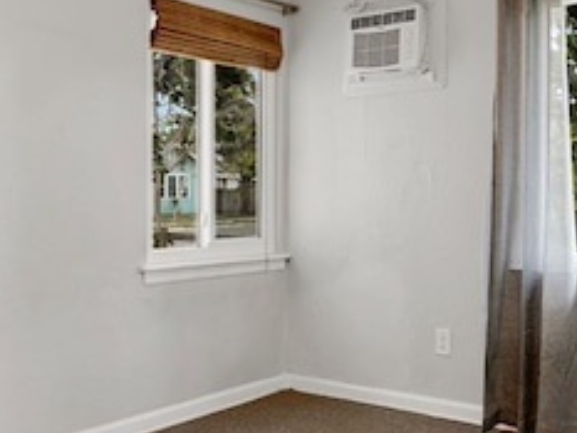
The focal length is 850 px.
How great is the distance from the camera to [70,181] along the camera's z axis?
11.7 ft

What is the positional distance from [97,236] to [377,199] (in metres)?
1.35

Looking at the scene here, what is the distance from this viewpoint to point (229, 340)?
167 inches

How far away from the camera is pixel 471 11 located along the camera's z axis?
3.82 metres

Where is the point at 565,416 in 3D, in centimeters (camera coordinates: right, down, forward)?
(116, 84, 345)

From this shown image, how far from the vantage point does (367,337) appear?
14.0ft

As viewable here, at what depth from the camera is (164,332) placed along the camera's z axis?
3946 millimetres

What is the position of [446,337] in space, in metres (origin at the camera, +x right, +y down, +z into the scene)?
(0.75, 0.57, 3.95)

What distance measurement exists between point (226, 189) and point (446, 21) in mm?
1381

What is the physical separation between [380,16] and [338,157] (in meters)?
0.75

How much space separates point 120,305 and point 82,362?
288 millimetres

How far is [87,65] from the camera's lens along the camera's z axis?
143 inches

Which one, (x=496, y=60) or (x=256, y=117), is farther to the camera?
(x=256, y=117)

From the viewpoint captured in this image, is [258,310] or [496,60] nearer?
[496,60]

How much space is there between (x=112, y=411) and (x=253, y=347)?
89 cm

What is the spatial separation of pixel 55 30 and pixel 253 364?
6.25 feet

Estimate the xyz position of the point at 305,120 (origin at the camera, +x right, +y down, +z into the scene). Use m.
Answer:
(0.10, -0.51, 4.50)

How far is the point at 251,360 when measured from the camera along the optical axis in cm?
438

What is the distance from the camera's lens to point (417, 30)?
395 cm

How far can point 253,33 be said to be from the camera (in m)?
4.32

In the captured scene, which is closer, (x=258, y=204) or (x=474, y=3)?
(x=474, y=3)
